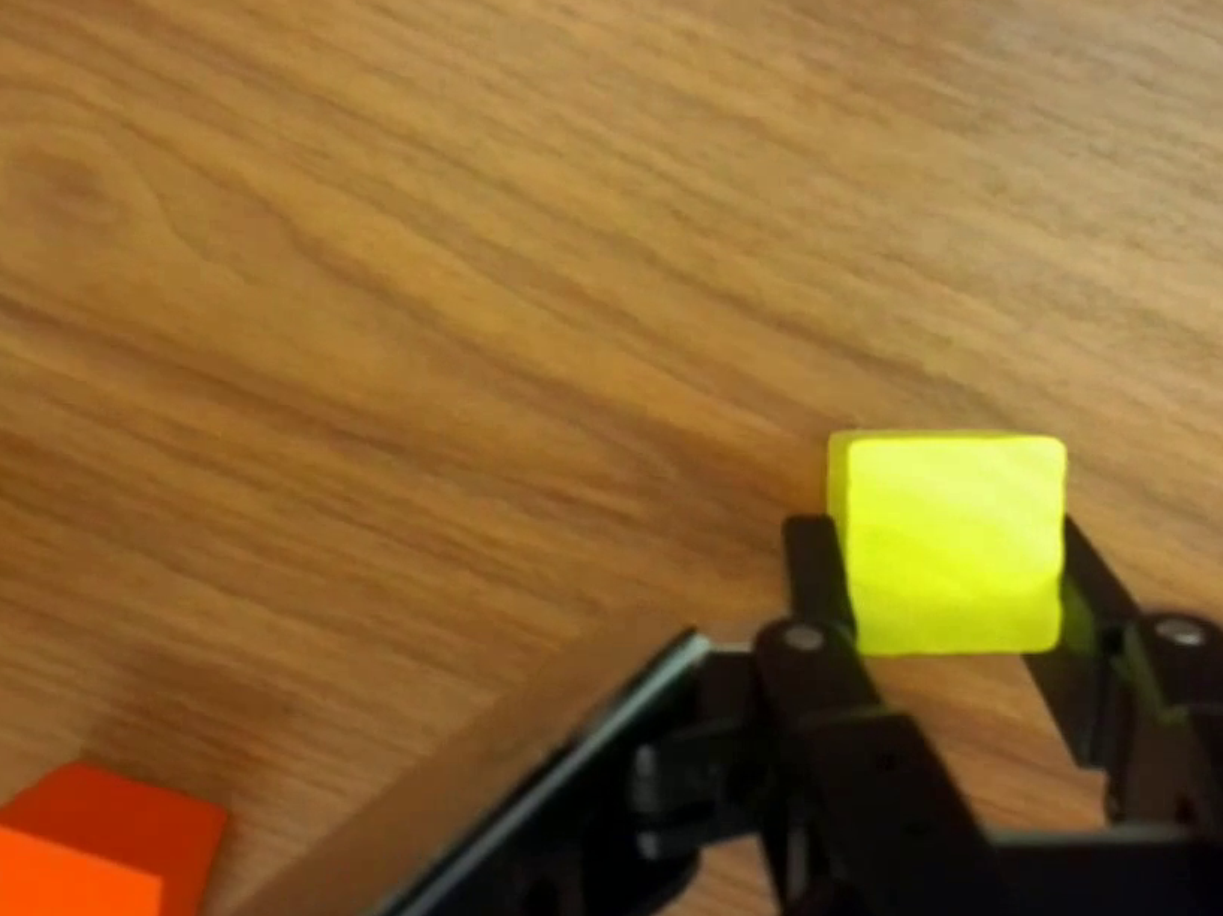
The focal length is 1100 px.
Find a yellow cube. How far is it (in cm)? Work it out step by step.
Position in the image: (945, 496)
Edges: (840, 543), (1062, 543)
Apparent span = 1062 - 840 = 222 px
Real span ≈ 3.1 cm
Distance = focal length × real span / apparent span = 1100 × 3.1 / 222 = 15.4 cm
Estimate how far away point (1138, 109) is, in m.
0.21
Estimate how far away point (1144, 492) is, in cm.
22.2
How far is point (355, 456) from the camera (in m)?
0.22
